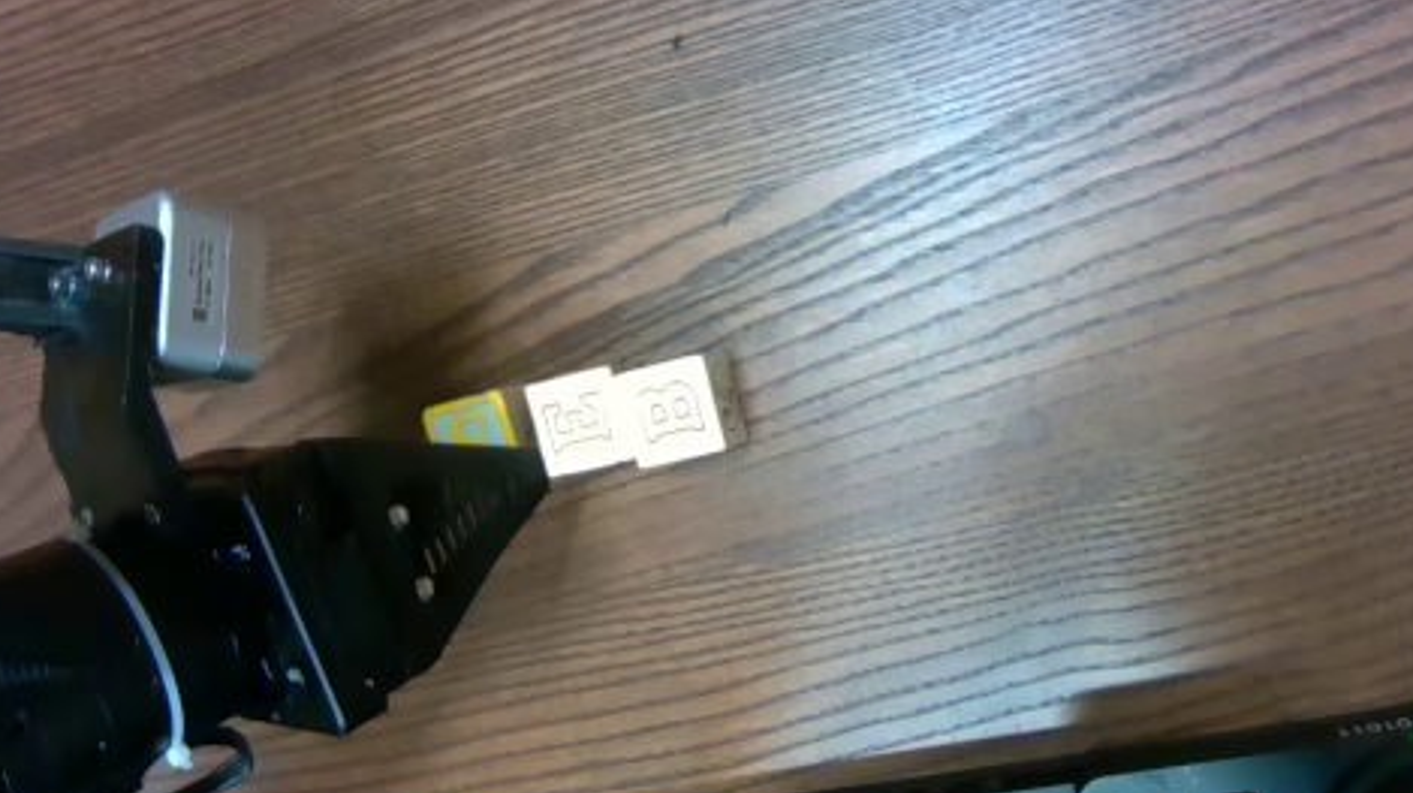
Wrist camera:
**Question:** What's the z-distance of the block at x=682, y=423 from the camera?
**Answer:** Around 30.1 centimeters

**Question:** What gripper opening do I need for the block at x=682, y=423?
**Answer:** Around 3.6 centimeters

